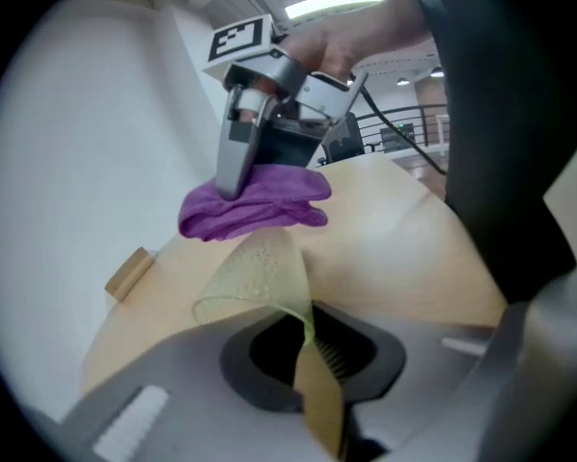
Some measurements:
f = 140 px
Distance from camera: which is greater, the spot at pixel (x=413, y=217) or the spot at pixel (x=243, y=160)?
=> The spot at pixel (x=413, y=217)
How far does the spot at pixel (x=406, y=248) lie from the point of view of this shot? (in millimetres)
=> 130 mm
Camera-to-spot at pixel (x=325, y=271) range? (in millimetres)
=> 159 mm
How far does the spot at pixel (x=365, y=296) lie from the point of view of this shot? (in millimetres)
=> 117 mm
Estimate the true distance between the spot at pixel (x=413, y=217) and the spot at pixel (x=243, y=160). (in millimetres)
=> 213 mm
Is it the case that the spot at pixel (x=242, y=204) lies farther from the camera than the spot at pixel (x=204, y=168)? Reply YES or NO.
=> NO
In three-dimensional space, how far apart are the spot at pixel (x=204, y=168) and the spot at pixel (x=242, y=204)? (in millimetres)
=> 1024 mm
